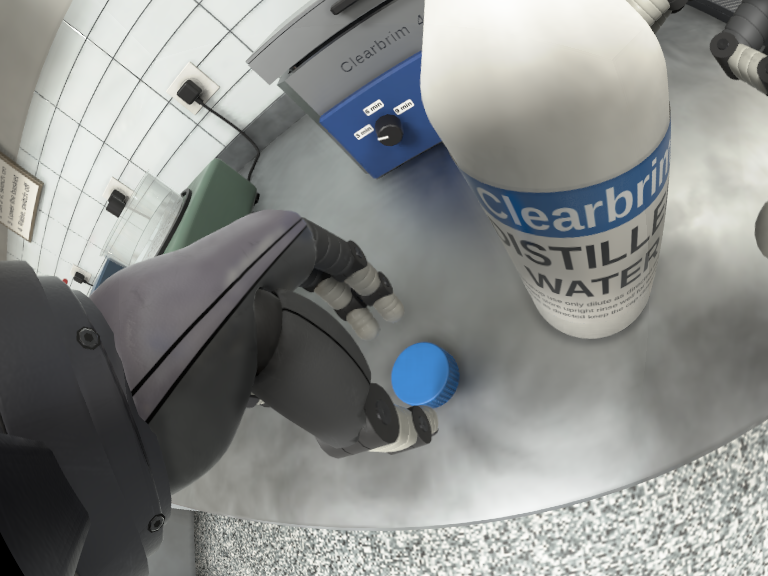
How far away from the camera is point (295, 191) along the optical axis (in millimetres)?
427

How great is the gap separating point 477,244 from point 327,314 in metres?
0.161

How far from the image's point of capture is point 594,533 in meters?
0.638

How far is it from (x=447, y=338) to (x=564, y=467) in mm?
104

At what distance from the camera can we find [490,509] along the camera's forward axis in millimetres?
142

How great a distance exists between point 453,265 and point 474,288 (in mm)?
26

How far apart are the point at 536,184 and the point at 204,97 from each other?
2.195ft

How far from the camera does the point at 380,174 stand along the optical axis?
0.310 meters

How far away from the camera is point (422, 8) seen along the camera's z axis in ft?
0.623

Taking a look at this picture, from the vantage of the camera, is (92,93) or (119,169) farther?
(119,169)

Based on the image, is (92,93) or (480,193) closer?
(480,193)

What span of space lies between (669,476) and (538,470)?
94.2 cm

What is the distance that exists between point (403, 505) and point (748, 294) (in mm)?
227

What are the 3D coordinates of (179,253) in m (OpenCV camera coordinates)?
(-0.046, -0.008, 0.066)

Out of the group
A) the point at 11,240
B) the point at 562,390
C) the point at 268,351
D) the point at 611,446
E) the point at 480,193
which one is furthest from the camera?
the point at 11,240

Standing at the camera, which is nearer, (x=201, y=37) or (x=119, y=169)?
(x=201, y=37)

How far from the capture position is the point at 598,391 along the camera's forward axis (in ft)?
0.455

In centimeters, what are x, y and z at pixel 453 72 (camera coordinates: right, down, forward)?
(1.5, -4.7, 6.2)

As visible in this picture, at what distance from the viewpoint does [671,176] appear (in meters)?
0.152

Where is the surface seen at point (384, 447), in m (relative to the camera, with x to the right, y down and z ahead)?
(0.000, 0.054, 0.107)

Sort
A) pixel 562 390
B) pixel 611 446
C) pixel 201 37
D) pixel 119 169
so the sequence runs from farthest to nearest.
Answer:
pixel 119 169 > pixel 201 37 > pixel 562 390 > pixel 611 446

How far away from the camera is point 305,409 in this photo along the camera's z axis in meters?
0.080

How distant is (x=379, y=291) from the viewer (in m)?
0.177
